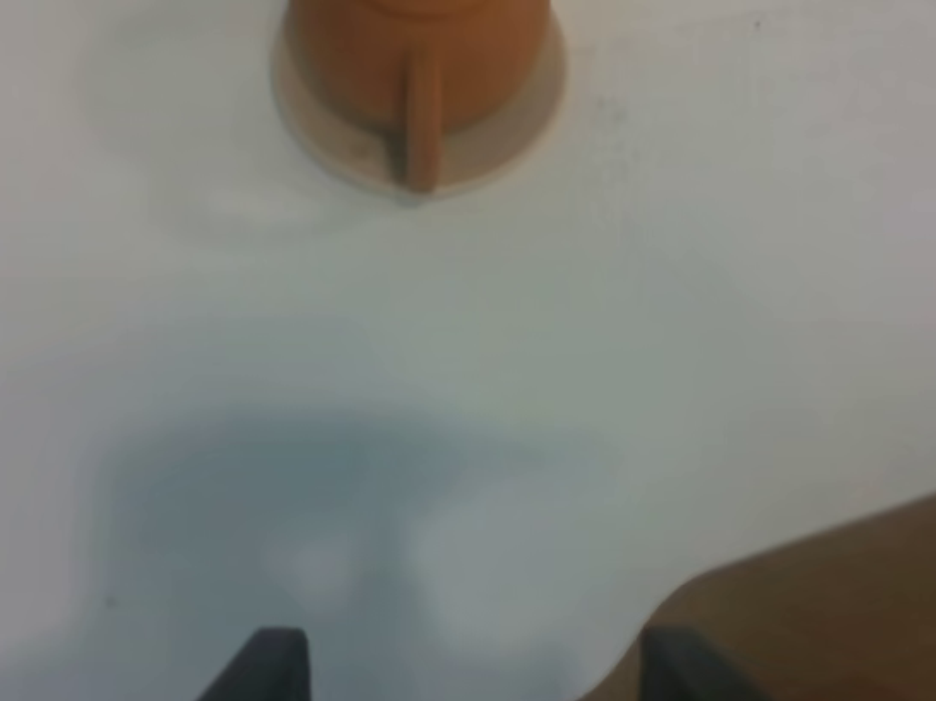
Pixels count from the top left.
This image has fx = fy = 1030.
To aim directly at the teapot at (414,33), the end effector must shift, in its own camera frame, up.
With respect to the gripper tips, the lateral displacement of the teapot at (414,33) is 14 millimeters left.
